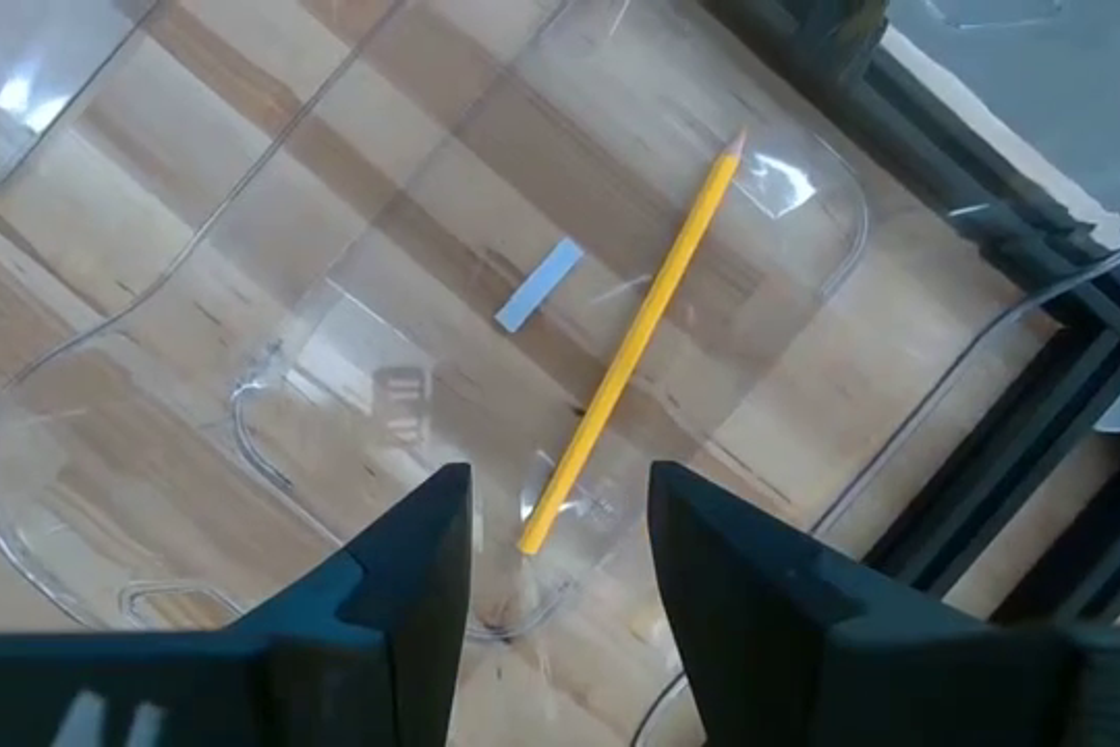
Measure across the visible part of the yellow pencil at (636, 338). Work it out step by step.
True size ≈ 17.9 cm
Opposite edges: (526, 553), (744, 131)
Apparent size = √((744 − 526)² + (553 − 131)²) = 475 px
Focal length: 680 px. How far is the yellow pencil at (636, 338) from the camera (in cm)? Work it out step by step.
Distance = focal length × true size / apparent size = 680 × 17.9 / 475 = 25.6 cm
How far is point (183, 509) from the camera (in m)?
0.255
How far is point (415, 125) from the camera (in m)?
0.250
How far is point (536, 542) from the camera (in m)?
0.255
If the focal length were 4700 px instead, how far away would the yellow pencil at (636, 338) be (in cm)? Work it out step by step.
Distance = focal length × true size / apparent size = 4700 × 17.9 / 475 = 177.1 cm
